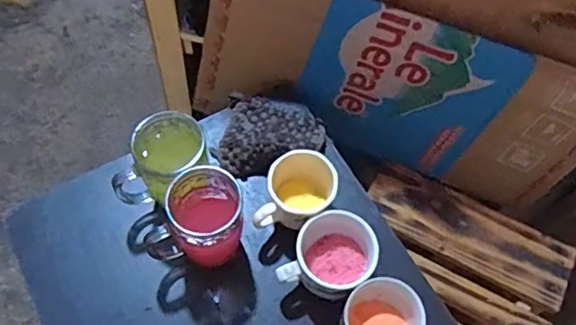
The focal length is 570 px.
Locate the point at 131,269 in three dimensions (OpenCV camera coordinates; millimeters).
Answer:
(-178, 122, 646)

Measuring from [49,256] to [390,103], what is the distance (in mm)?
462

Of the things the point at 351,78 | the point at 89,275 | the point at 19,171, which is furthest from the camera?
the point at 19,171

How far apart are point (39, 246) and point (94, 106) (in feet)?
2.920

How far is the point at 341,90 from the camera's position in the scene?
0.758 m

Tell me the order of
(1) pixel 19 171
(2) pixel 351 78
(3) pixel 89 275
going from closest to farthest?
(3) pixel 89 275 → (2) pixel 351 78 → (1) pixel 19 171

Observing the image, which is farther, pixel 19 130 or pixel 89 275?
pixel 19 130

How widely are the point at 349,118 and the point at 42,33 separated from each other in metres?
1.174

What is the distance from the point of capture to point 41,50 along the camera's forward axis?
1.600 meters

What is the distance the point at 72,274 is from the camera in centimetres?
64.3

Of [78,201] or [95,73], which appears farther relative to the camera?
[95,73]

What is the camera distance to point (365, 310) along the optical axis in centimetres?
62.6

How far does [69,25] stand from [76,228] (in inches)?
45.06

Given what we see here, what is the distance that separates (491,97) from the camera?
71.0cm

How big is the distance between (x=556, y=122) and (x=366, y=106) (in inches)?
9.45

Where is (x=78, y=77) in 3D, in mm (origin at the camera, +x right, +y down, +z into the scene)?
(-564, -228, 1522)

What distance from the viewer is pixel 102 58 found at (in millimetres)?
1546

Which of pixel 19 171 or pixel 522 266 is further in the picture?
pixel 19 171

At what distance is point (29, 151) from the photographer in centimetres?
145.0

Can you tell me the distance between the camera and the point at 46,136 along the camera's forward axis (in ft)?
4.757

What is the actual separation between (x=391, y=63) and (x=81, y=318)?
1.521 feet

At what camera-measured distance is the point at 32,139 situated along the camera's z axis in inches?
57.45

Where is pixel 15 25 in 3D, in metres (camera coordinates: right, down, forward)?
(-0.768, -0.386, 1.597)
